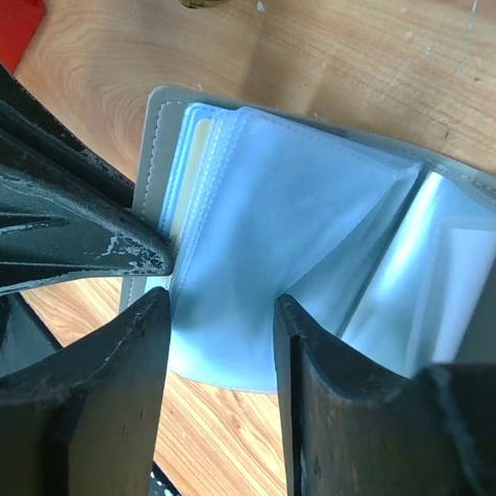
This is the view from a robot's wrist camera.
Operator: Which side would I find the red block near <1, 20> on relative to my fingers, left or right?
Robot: Should be left.
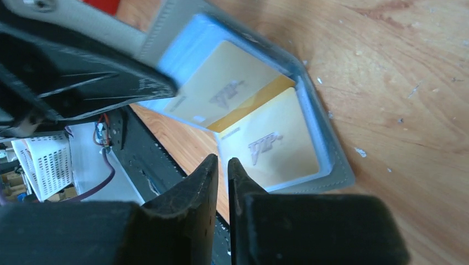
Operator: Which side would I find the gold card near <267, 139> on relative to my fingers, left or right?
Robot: Should be right.
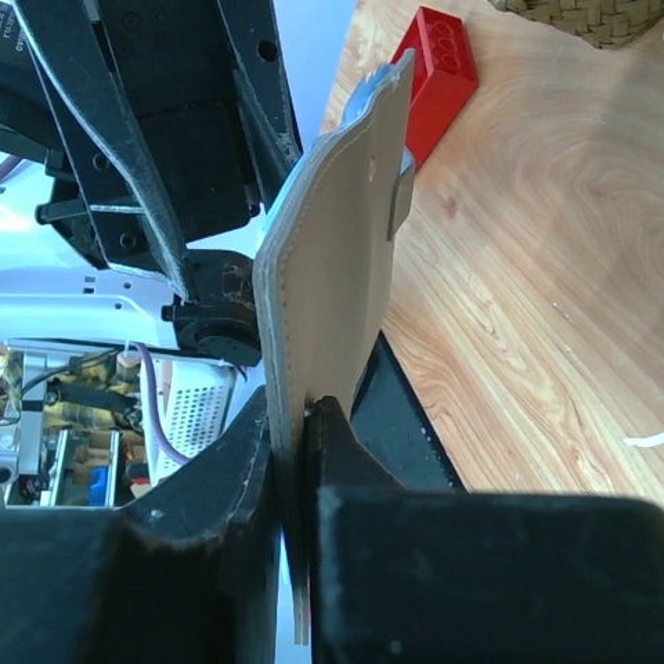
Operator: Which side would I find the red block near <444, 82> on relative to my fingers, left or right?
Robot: Should be right.
